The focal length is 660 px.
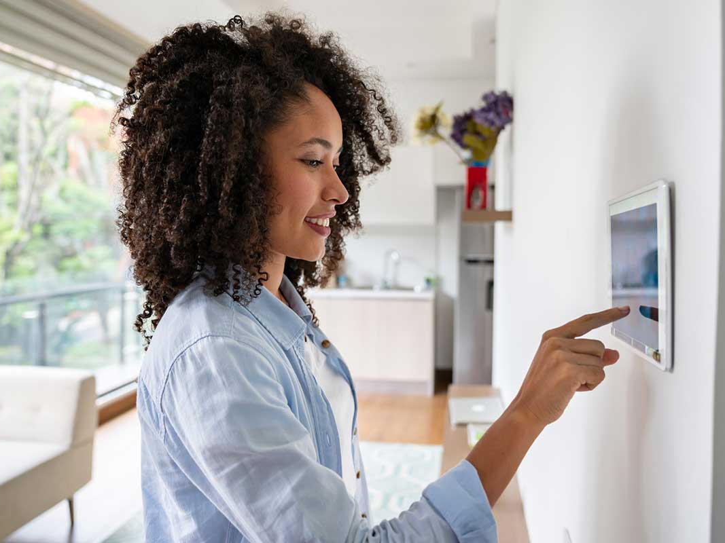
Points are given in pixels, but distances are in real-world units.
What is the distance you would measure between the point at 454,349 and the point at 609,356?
17.5 ft

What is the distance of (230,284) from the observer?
2.90 ft

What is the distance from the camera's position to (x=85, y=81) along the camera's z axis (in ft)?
13.3

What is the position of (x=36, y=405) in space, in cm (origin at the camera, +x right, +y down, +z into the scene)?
(-148, 61, 298)

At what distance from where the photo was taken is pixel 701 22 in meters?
0.51

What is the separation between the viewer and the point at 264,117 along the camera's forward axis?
0.90 metres

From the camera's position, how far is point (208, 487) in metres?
0.78

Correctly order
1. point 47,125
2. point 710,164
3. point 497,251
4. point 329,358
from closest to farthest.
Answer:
point 710,164 < point 329,358 < point 497,251 < point 47,125

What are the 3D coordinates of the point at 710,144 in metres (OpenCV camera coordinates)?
(0.26, -0.10, 0.50)

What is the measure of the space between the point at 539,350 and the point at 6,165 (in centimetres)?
504

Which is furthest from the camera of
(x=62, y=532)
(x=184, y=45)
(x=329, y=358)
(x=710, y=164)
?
(x=62, y=532)

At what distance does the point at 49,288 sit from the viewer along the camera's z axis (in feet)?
16.6

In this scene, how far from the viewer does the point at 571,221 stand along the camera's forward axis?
1.17 m

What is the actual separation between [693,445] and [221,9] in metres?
3.97

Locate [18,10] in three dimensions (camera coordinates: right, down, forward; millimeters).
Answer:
(-1706, -1296, 3264)

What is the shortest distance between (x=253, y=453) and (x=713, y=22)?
57cm

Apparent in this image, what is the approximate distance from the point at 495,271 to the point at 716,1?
3.25m

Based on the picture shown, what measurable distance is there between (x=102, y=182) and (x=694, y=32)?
5869 mm

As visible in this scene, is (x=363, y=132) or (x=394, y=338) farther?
(x=394, y=338)

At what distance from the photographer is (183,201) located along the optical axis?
34.1 inches

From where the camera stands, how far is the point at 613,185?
835mm

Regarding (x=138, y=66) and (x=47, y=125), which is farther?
(x=47, y=125)

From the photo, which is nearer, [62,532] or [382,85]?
[382,85]
